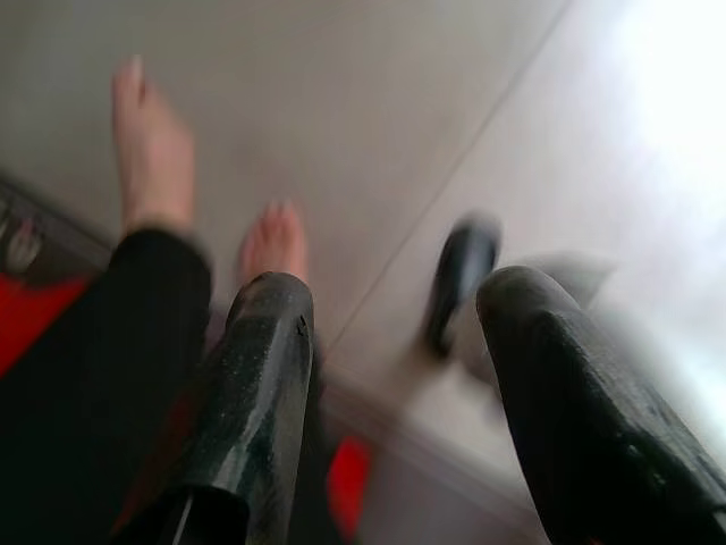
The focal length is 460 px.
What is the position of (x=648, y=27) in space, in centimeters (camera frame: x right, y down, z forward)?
(35.2, -30.7, 57.5)

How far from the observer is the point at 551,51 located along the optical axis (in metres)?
0.580

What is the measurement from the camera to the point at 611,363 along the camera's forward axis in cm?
6.3

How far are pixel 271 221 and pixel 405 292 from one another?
206mm

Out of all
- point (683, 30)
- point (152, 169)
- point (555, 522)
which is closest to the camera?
point (555, 522)

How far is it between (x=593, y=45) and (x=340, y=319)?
1.588 feet

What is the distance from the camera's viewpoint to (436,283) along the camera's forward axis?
25.26 inches

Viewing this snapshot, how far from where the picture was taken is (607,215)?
0.614 m

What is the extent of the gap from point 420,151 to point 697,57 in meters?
0.367

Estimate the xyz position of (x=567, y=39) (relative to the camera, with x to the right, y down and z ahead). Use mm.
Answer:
(252, -294, 577)

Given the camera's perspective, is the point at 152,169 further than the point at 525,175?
No

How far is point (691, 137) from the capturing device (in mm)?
596

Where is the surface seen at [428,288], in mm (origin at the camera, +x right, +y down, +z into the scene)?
(84, 23, 644)

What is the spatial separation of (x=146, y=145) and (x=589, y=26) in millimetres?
541

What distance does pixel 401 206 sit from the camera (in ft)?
2.039

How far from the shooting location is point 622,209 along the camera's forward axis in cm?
61.2

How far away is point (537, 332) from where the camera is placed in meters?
0.073

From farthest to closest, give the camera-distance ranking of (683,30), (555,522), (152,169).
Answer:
(683,30) > (152,169) > (555,522)

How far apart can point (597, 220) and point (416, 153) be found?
0.257 meters

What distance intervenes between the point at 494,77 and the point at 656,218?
0.286m

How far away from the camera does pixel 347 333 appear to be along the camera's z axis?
658 millimetres

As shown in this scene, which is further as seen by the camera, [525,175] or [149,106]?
[525,175]

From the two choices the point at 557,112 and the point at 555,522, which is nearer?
the point at 555,522
